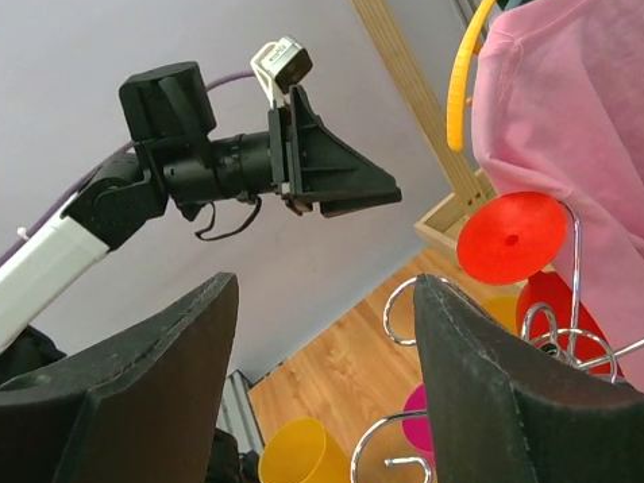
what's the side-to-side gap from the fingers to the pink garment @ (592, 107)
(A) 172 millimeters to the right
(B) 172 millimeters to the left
(A) 172 millimeters to the right
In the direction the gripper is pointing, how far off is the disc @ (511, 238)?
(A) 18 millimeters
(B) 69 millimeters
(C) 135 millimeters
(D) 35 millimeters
(C) 135 millimeters
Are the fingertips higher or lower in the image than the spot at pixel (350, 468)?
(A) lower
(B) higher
(B) higher
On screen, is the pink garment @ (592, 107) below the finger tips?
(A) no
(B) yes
(A) no
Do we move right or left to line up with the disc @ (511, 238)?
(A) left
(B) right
(B) right
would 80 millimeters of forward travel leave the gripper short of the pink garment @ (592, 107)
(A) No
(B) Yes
(B) Yes
